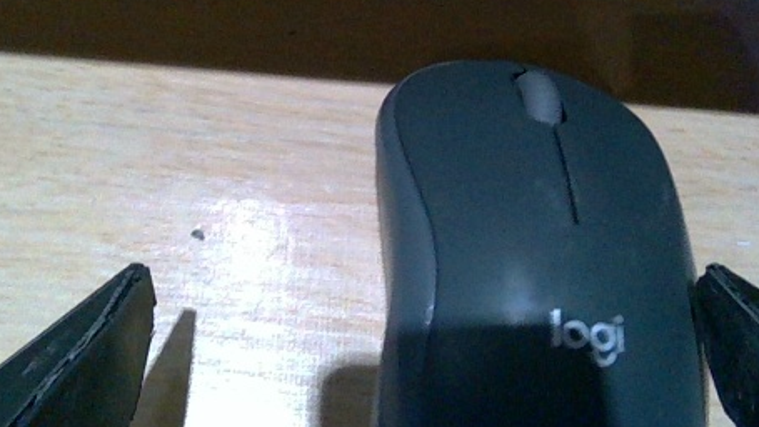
With the gripper as reference, the dark grey mouse at (537,286) sits to the right.
The range from the camera to the dark grey mouse at (537,286) is 4.0 inches.
